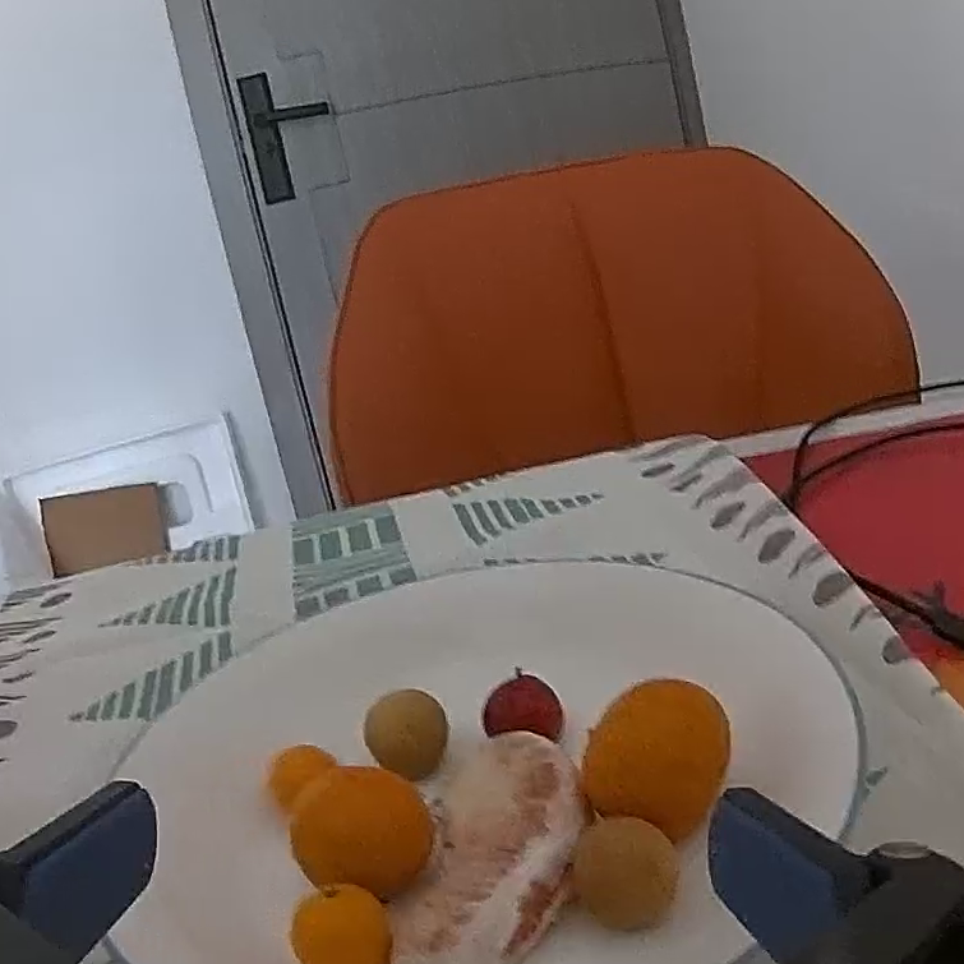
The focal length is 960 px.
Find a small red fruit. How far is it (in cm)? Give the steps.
Position in the image: (516, 706)
Edges: (485, 701), (561, 708)
Span in pixels = sqrt((561 - 485)^2 + (708 - 701)^2) = 76 px
Real span: about 2.3 cm
Distance = focal length * real span / span in pixels = 960 * 2.3 / 76 = 29.1 cm
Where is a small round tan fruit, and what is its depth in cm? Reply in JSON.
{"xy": [623, 868], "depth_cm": 20.4}
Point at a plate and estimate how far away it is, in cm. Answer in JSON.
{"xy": [204, 937], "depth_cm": 21.8}
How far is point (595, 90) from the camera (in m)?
1.50
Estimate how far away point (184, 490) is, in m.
1.71
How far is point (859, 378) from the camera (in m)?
0.68
